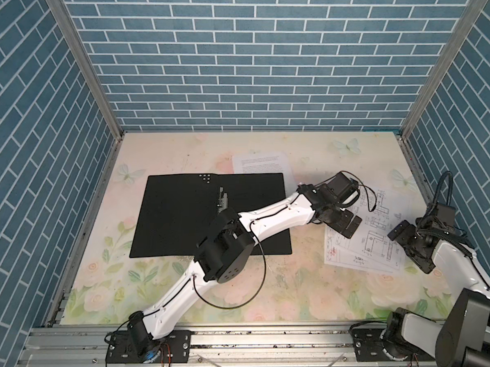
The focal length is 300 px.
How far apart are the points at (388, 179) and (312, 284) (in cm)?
50.0
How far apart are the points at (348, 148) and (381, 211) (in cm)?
28.9
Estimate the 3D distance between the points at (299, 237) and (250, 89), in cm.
55.4
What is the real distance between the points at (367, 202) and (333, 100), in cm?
53.5
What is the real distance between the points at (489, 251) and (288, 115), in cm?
77.0
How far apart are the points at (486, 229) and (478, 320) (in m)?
0.535
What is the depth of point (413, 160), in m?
1.217
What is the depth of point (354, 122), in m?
1.254
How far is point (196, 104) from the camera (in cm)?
117.2
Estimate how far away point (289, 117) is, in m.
1.232
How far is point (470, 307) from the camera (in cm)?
42.8
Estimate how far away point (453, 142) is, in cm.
99.2
